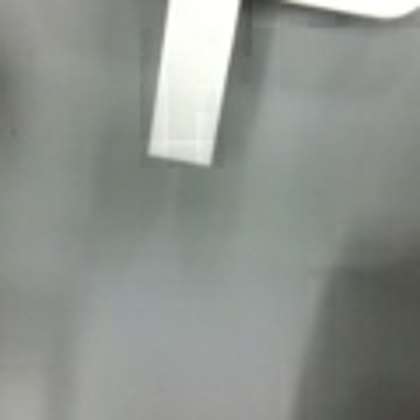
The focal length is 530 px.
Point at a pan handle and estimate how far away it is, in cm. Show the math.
Pixel: (194, 78)
Edges: (157, 72), (223, 83)
Size in the image = sqrt((223 - 157)^2 + (83 - 72)^2) = 67 px
Actual size ≈ 1.9 cm
Depth = focal length * actual size / size in the image = 530 * 1.9 / 67 = 15.0 cm
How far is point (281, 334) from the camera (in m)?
0.265
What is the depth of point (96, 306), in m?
0.260
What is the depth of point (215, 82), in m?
0.152
